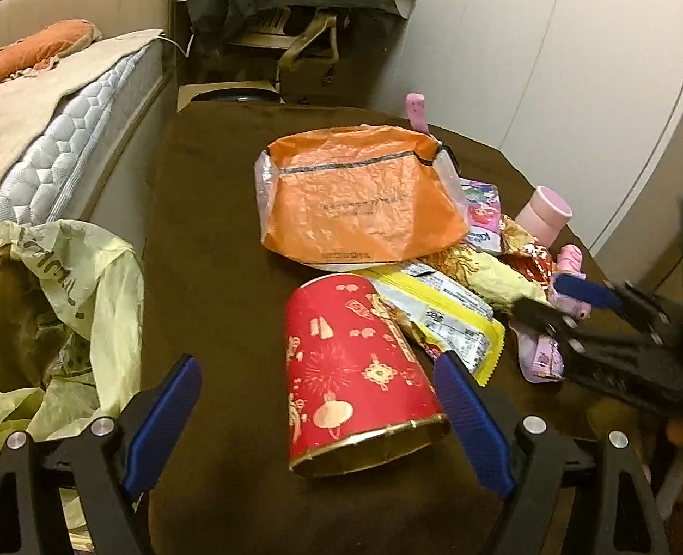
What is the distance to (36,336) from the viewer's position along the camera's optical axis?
206mm

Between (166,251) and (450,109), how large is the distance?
1.052 meters

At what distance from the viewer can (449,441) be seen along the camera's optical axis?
0.552 feet

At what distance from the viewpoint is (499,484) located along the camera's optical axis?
6.1 centimetres

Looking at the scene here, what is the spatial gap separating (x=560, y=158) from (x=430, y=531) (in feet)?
2.469

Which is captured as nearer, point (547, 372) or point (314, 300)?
point (314, 300)

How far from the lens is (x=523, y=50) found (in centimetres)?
60.4

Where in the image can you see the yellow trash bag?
(24, 316)

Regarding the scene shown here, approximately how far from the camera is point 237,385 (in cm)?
16.1

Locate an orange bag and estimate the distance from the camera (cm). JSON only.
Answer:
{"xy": [358, 202], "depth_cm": 23.0}

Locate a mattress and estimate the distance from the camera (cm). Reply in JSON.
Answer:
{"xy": [63, 142], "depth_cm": 32.7}

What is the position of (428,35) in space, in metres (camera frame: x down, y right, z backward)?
(-0.903, 0.348, -0.986)

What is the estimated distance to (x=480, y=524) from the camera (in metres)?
0.136

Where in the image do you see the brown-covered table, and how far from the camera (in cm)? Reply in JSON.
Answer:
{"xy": [221, 273], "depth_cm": 20.4}

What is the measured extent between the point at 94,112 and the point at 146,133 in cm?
43.0

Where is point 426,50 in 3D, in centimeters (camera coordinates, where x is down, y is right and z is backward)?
(-85.3, 33.9, -102.4)

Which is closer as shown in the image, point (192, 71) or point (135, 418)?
point (135, 418)

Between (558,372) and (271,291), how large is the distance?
215mm

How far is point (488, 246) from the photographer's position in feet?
0.928

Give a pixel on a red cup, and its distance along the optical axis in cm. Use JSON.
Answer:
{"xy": [358, 376], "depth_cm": 12.0}

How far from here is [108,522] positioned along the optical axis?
0.122 feet

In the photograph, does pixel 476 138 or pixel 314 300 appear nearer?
pixel 314 300
